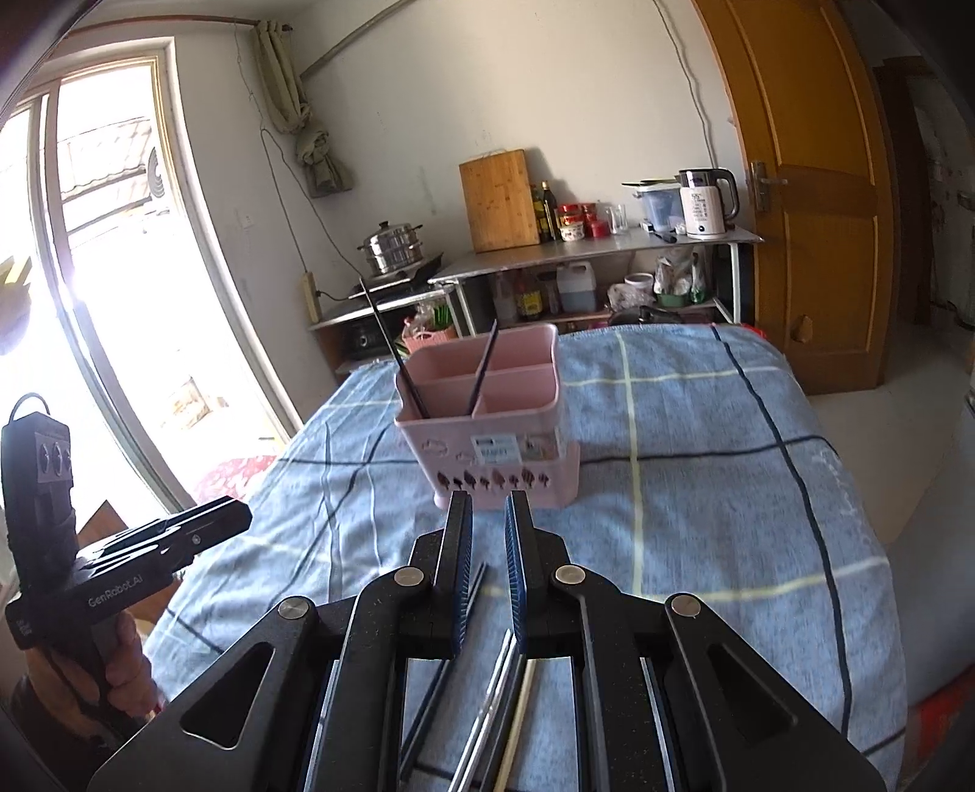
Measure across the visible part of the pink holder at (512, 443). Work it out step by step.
Real span ≈ 17.1 cm
Opposite edges: (468, 337), (500, 509)
Span in the image = √((500 - 468)² + (509 - 337)²) = 175 px
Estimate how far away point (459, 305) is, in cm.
137.4
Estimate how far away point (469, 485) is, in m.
0.357
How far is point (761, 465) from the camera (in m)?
0.286
